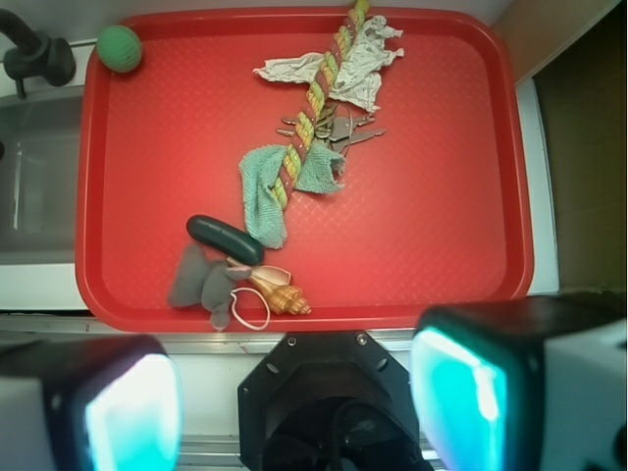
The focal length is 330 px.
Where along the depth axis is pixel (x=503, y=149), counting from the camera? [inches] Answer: 11.8 in
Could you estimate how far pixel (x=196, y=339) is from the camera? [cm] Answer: 28.9 cm
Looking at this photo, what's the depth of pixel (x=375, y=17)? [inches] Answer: 11.9 in
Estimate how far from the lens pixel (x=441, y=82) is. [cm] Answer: 31.2 cm
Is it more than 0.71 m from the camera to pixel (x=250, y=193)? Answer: nope
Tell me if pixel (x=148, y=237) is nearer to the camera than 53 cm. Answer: yep
